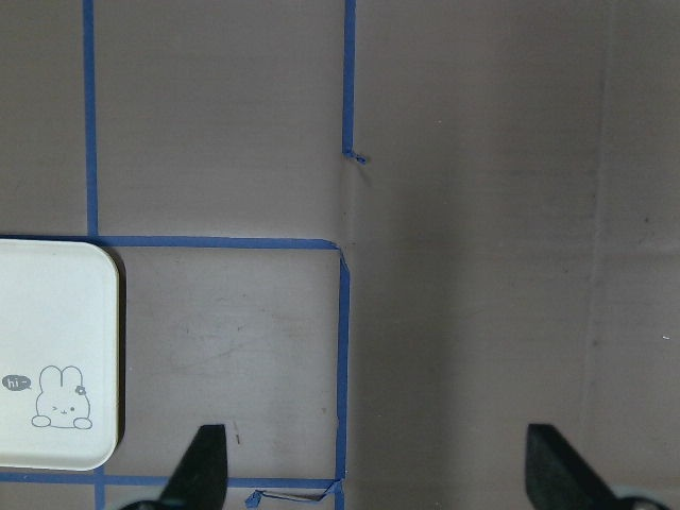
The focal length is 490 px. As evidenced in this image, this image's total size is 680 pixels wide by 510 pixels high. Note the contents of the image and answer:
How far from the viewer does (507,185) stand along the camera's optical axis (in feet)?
1.530

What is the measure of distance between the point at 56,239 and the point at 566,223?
1.598 ft

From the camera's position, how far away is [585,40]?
1.493 feet

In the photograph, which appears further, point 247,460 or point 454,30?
point 247,460

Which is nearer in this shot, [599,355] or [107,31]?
[107,31]

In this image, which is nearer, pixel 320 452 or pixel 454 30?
pixel 454 30

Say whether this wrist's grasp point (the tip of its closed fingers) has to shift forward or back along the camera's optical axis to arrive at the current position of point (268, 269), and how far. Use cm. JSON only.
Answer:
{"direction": "forward", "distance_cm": 31.3}

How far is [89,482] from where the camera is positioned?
491 millimetres

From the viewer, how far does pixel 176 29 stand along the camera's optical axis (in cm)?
45.2

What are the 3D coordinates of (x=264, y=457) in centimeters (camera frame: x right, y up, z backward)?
(-7.8, -19.9, -48.9)

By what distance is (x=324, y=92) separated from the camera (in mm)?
458

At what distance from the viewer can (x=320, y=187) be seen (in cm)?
46.6

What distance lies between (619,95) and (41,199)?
553 millimetres

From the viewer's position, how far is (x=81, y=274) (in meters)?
0.470

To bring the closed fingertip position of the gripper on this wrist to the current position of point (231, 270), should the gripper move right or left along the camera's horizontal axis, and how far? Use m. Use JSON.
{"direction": "left", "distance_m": 0.119}

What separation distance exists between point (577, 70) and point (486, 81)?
0.281 ft

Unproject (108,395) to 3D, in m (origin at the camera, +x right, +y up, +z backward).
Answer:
(-0.228, -0.136, -0.481)

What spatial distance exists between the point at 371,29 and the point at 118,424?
0.449 meters

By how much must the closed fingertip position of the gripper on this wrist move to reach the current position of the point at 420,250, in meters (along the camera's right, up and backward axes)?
(0.062, 0.064, -0.311)

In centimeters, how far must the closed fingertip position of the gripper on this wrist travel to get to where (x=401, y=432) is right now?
35.0

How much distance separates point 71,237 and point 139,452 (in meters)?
0.221

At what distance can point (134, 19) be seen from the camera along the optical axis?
452 millimetres

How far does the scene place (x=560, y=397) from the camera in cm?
48.5

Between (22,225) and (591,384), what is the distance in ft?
1.873

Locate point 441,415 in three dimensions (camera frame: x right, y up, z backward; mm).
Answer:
(97, -157, -486)
